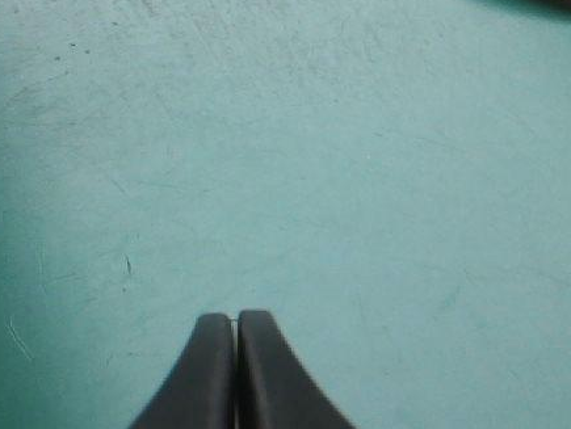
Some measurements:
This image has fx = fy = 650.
Am I right that the surface at (277,314) is closer to the camera than the surface at (246,55), or not?
yes
Depth check: which is nearer the camera, the surface at (528,146) or the surface at (465,315)?
surface at (465,315)
Quick one: depth of the surface at (486,226), in millimeters?
314
Which is closer to the camera if you compare the surface at (112,315) and the surface at (310,71)?
surface at (112,315)
Taking depth into account, what's the distance between the surface at (310,71) and the surface at (465,315), in millimeters?
153
